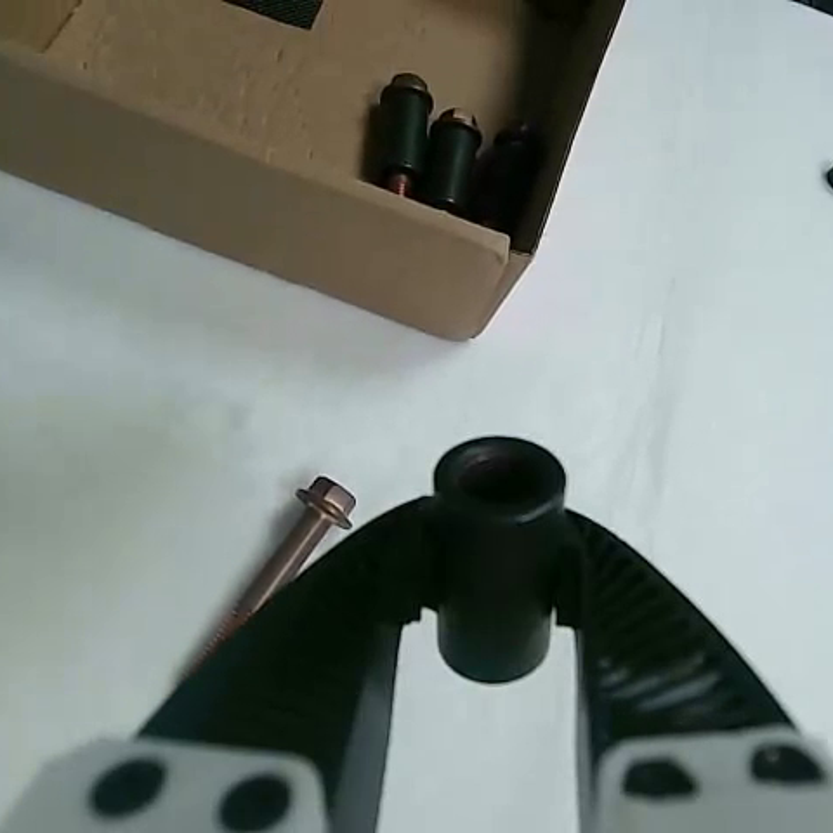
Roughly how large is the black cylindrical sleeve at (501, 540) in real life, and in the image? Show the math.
Real span ≈ 4.2 cm
Edge pixels: (500, 437), (504, 682)
Apparent span = sqrt((504 - 500)^2 + (682 - 437)^2) = 245 px
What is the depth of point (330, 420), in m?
0.264
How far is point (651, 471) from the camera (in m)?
0.289
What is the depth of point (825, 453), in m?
0.311
